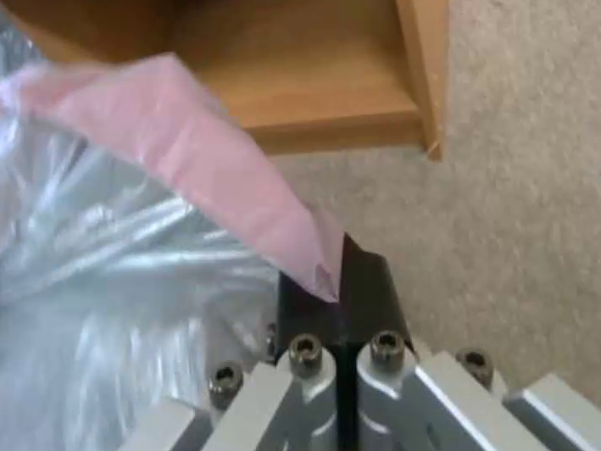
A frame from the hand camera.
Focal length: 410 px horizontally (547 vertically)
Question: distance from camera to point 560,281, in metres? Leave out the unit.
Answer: 0.371

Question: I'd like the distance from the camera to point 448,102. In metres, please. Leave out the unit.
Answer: 0.472

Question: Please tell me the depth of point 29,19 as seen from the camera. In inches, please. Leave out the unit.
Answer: 16.7

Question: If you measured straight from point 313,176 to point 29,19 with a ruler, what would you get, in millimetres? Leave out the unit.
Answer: 338

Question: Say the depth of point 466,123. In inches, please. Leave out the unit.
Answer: 17.9

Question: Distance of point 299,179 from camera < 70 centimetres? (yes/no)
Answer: yes

